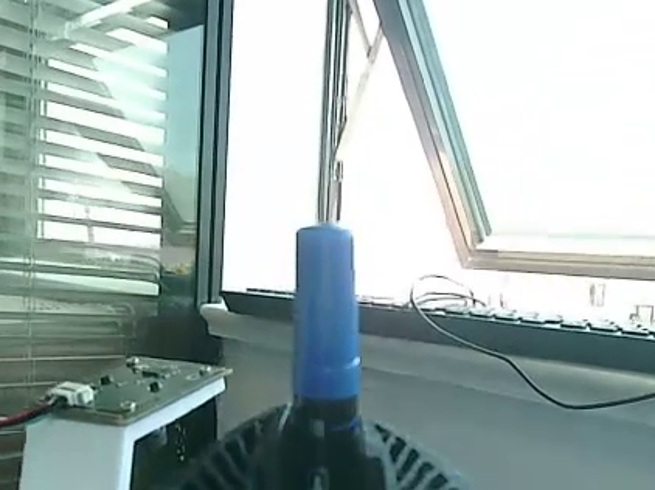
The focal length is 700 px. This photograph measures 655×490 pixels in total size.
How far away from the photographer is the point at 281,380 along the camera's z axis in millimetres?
689

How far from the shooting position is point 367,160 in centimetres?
89.7

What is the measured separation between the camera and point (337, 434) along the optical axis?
0.115 metres

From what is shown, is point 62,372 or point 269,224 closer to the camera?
point 62,372

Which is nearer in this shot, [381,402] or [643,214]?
[381,402]

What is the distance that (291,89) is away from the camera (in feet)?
2.745

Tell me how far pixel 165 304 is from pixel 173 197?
0.118 m

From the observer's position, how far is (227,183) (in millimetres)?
784

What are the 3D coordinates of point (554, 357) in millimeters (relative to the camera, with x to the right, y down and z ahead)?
(146, 72, 439)

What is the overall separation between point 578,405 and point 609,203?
489 millimetres

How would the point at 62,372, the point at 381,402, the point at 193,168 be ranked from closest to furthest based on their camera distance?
the point at 381,402 → the point at 62,372 → the point at 193,168

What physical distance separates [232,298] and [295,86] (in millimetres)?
285

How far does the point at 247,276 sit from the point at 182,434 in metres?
0.185

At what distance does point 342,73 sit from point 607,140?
1.074 feet

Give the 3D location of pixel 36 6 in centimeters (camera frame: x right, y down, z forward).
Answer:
(-28.2, -23.0, 72.0)

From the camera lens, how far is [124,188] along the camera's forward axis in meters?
0.763

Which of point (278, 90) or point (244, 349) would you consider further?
point (278, 90)

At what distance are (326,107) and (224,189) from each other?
17.3cm

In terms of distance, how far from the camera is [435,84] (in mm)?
930

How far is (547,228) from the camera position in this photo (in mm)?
898

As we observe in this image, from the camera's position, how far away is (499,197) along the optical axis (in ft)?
3.077

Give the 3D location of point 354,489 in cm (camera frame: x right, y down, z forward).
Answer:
(0.5, 4.1, 11.5)

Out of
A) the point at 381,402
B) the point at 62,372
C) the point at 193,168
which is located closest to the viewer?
the point at 381,402
